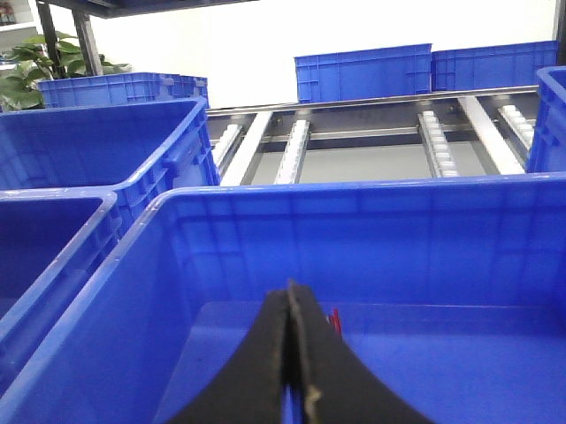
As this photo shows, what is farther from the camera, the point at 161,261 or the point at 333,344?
the point at 161,261

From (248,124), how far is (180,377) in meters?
0.773

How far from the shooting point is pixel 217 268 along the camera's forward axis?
1.687 feet

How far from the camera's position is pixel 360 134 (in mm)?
1083

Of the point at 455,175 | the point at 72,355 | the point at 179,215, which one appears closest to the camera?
the point at 72,355

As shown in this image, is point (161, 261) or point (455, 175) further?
point (455, 175)

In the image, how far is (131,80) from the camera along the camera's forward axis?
62.41 inches

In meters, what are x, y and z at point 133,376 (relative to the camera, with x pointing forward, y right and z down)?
(0.390, -0.130, 0.155)

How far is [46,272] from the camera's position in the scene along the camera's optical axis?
381mm

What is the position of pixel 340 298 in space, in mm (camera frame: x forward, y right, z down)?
(512, 71, 113)

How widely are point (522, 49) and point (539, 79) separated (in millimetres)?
1191

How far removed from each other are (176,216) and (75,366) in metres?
0.191

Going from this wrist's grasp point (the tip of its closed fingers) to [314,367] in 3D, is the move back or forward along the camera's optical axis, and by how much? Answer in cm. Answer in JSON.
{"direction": "back", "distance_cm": 4.0}

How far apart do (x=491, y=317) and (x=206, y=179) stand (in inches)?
19.02

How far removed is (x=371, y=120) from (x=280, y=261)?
692mm

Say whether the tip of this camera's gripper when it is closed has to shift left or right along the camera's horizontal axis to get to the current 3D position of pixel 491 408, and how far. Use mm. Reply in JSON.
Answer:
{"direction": "right", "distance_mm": 184}

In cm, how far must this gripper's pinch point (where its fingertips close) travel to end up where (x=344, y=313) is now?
40.8

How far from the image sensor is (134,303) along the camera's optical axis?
15.64 inches

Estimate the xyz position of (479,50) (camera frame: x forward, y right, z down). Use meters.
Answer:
(1.669, 0.758, -0.575)

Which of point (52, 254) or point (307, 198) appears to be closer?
point (307, 198)

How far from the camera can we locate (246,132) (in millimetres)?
1126

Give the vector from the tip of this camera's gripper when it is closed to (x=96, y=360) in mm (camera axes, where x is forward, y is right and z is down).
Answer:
(225, -146, 92)

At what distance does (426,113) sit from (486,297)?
2.219 ft

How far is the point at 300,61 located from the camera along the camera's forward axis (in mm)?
1450

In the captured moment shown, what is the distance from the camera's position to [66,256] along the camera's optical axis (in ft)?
1.309

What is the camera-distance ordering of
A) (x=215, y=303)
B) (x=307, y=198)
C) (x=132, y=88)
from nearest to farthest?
(x=307, y=198)
(x=215, y=303)
(x=132, y=88)

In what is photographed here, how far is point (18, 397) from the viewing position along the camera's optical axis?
0.272m
